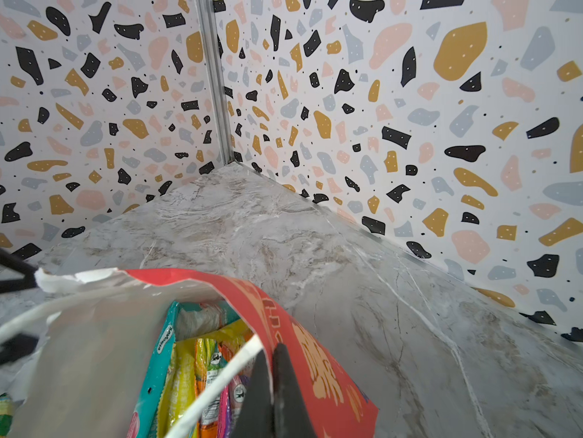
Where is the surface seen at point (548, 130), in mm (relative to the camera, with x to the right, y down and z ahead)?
(328, -106, 341)

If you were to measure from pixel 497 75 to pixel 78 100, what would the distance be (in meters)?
0.759

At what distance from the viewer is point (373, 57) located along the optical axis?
16.93 inches

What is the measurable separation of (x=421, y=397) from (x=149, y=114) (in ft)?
2.545

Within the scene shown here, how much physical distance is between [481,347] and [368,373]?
0.582ft

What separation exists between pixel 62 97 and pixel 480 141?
2.567ft

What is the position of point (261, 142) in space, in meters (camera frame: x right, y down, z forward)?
(-0.092, -0.212, 0.716)

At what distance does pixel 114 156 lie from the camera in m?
0.594

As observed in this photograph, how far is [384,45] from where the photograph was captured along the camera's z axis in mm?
412

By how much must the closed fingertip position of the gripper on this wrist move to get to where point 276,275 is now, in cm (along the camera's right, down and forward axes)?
(-2.3, 5.1, 37.7)

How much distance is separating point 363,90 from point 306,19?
0.560ft

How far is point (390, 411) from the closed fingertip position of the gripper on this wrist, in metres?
0.318

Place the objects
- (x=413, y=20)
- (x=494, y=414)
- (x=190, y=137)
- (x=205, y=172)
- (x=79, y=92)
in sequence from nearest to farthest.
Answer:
(x=494, y=414) → (x=413, y=20) → (x=79, y=92) → (x=190, y=137) → (x=205, y=172)

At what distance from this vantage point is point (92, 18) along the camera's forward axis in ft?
1.539

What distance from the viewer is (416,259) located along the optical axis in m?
0.527

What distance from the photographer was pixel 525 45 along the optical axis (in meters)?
0.321

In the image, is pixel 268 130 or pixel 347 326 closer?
pixel 347 326

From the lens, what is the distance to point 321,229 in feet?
1.871

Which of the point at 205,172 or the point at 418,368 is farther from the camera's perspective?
the point at 205,172

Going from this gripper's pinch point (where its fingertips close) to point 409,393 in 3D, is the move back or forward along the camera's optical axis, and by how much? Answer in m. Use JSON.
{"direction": "forward", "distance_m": 0.244}

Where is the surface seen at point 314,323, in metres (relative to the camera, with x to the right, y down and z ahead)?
(0.036, 0.158, 0.404)

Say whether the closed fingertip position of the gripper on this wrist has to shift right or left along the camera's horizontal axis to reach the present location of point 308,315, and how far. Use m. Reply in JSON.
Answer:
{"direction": "right", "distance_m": 0.036}

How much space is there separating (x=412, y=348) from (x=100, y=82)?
0.780m

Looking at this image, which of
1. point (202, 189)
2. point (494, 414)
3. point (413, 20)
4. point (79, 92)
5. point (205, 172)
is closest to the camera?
point (494, 414)

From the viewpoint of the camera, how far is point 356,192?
577 millimetres

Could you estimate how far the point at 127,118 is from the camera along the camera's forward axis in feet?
1.916
